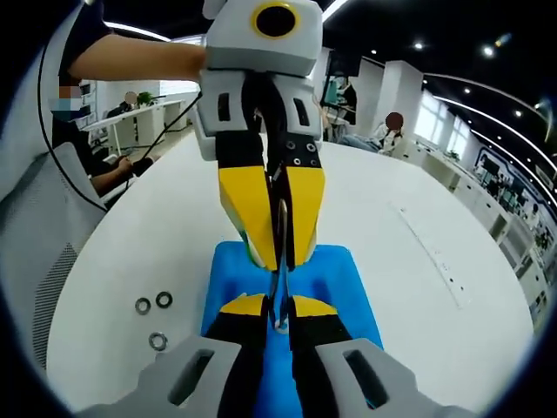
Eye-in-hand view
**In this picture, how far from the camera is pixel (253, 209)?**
3.1 inches

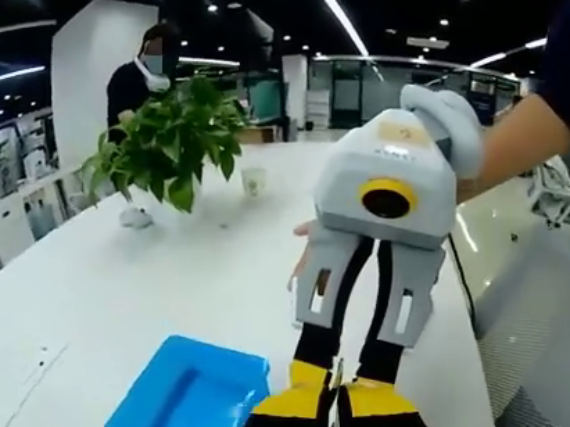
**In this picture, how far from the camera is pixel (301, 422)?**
2.9 inches

